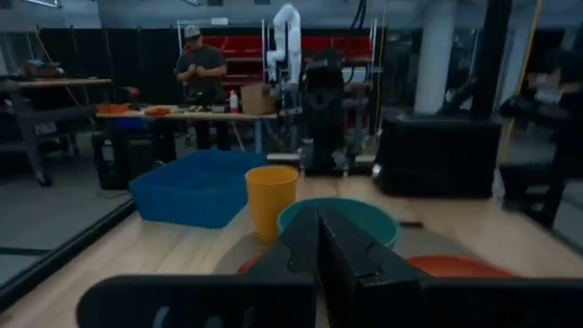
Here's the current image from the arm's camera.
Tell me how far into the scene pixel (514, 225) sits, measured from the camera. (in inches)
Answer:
20 in
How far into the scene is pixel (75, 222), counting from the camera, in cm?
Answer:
231 cm
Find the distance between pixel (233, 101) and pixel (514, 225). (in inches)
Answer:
107 in
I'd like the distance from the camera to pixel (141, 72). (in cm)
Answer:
435 cm
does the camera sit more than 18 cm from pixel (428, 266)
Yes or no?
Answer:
yes
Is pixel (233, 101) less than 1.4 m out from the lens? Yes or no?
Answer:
no
